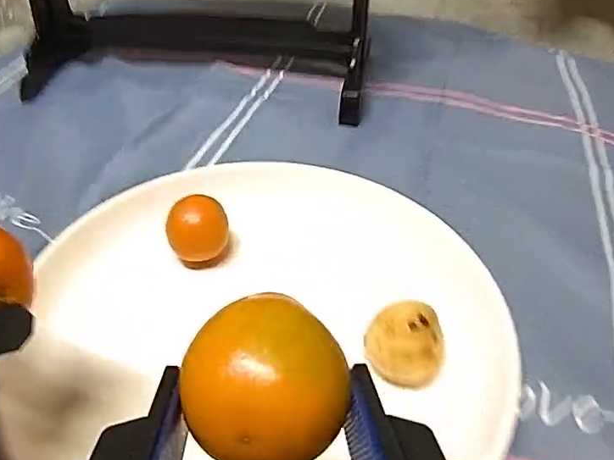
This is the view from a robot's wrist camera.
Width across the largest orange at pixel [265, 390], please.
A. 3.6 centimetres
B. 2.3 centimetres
A. 3.6 centimetres
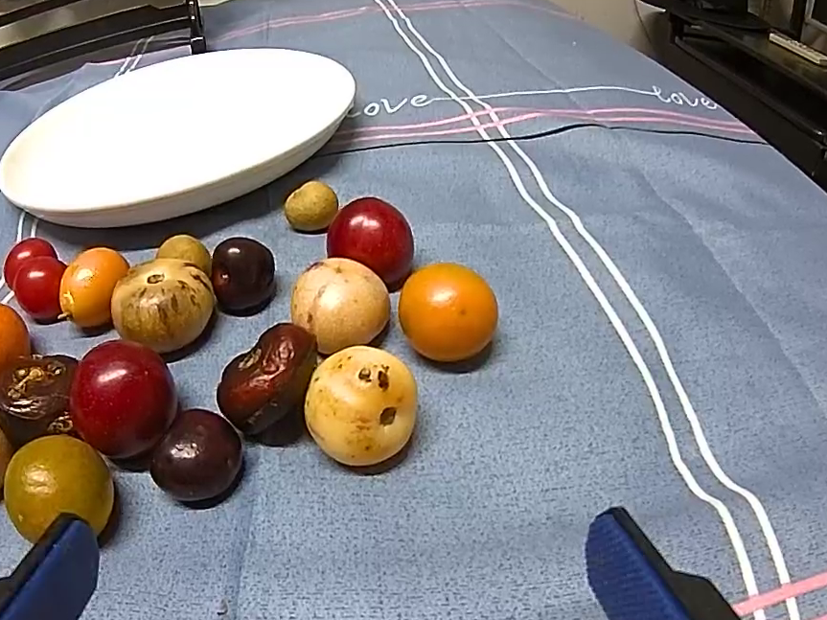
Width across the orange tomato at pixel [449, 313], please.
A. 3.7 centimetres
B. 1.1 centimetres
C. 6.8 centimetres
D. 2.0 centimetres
A. 3.7 centimetres
